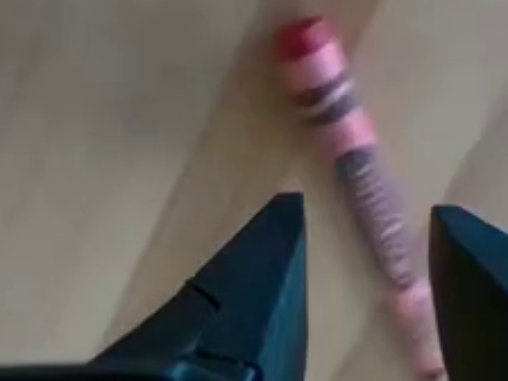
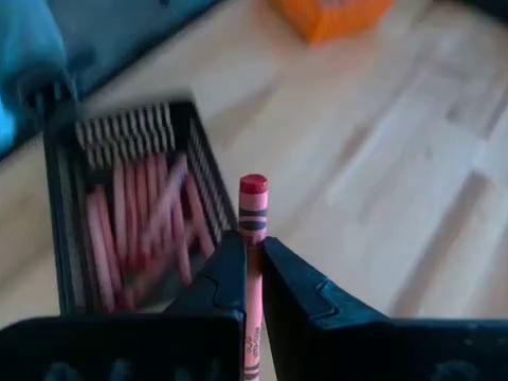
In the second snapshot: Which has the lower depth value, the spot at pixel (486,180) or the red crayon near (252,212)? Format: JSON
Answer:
{"result": "red crayon near (252,212)"}
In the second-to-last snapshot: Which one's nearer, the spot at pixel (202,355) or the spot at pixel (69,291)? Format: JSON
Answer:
{"result": "spot at pixel (202,355)"}
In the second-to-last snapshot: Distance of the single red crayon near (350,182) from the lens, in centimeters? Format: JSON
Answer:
{"result_cm": 12.6}
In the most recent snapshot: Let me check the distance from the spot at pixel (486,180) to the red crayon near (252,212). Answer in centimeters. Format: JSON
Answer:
{"result_cm": 30.3}
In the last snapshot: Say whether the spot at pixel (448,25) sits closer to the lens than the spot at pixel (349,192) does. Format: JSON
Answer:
{"result": false}
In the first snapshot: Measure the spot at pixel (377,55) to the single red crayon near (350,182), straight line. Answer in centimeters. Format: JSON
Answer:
{"result_cm": 2.2}
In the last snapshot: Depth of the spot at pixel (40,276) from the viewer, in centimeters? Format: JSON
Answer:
{"result_cm": 24.2}
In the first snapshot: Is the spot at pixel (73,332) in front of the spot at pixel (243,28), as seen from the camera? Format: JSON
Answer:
{"result": false}
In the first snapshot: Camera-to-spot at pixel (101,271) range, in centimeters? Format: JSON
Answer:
{"result_cm": 13.0}
